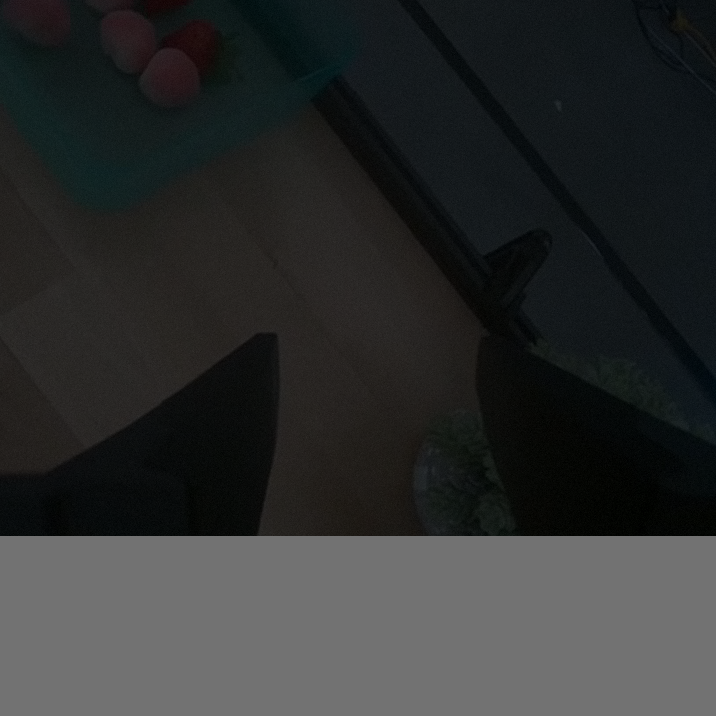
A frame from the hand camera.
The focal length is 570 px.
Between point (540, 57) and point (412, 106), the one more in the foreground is point (412, 106).
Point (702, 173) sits 221 cm from the camera.
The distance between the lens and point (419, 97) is 167 cm.
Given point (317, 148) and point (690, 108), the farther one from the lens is point (690, 108).
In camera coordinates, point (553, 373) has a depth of 9 cm.
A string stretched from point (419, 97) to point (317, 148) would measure 136 cm.
